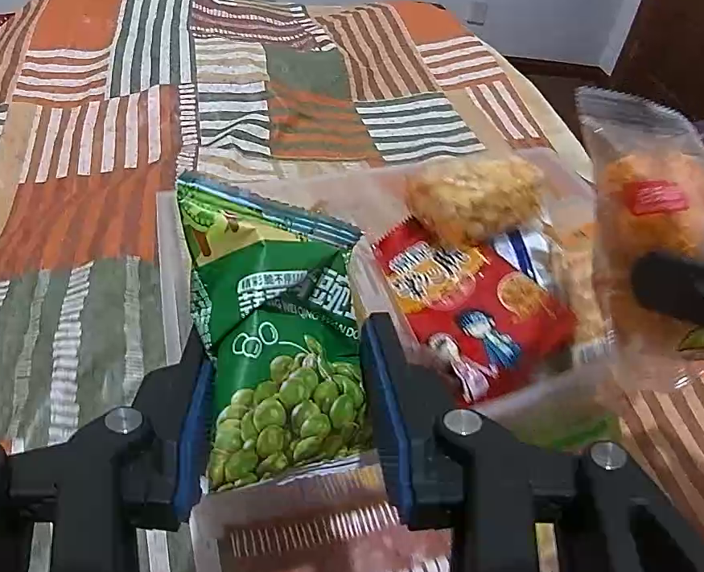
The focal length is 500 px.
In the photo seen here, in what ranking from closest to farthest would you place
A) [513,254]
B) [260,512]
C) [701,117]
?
[260,512] < [513,254] < [701,117]

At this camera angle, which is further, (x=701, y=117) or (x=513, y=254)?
(x=701, y=117)

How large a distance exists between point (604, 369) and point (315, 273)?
15.2 cm

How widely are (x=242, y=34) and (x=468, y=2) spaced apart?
139.1cm

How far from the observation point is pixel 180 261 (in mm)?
217

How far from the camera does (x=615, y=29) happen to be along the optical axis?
1924mm

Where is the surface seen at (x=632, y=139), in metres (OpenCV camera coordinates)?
(0.088, -0.041, 0.130)

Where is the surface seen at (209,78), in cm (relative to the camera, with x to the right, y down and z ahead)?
(-15.5, -22.5, 49.1)

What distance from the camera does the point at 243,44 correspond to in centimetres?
53.6

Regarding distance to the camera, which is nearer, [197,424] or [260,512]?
[197,424]

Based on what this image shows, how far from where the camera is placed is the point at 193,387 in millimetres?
90

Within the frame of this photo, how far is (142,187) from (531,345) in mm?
312

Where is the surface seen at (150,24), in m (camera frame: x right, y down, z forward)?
(-0.262, -0.337, 0.540)

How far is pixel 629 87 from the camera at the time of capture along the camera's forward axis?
1.944 m

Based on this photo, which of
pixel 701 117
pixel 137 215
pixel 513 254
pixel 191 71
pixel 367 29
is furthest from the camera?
pixel 701 117

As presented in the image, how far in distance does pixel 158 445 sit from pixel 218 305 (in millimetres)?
33

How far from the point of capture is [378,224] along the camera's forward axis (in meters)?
0.287

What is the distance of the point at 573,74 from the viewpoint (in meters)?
2.084

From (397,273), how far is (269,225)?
0.158 meters

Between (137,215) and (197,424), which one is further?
(137,215)

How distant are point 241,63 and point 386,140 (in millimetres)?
190

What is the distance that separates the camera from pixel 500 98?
59.0cm

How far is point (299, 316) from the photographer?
0.351 ft
